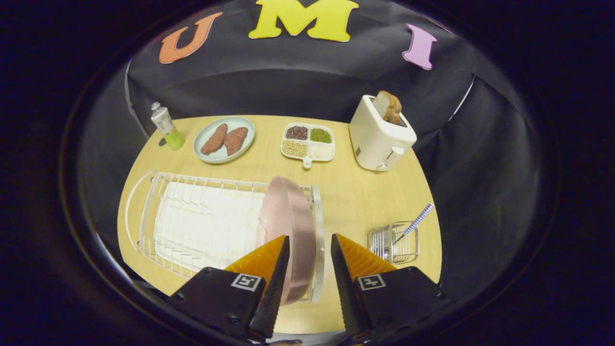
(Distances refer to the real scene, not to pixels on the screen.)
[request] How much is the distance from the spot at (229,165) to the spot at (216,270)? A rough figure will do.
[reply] 39 centimeters.
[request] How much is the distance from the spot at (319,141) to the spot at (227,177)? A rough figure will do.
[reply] 31 centimeters.
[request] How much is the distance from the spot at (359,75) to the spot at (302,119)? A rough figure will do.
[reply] 31 centimeters.
